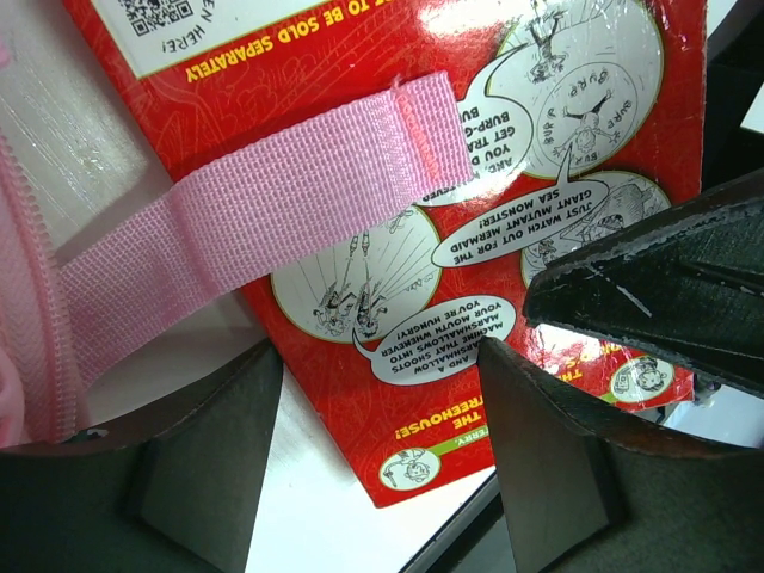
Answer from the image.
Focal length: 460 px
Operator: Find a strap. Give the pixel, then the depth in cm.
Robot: (240, 228), 10.5 cm
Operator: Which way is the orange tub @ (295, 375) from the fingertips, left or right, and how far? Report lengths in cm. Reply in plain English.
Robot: I can't see the orange tub here.
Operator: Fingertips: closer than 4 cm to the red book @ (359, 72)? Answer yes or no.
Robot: No
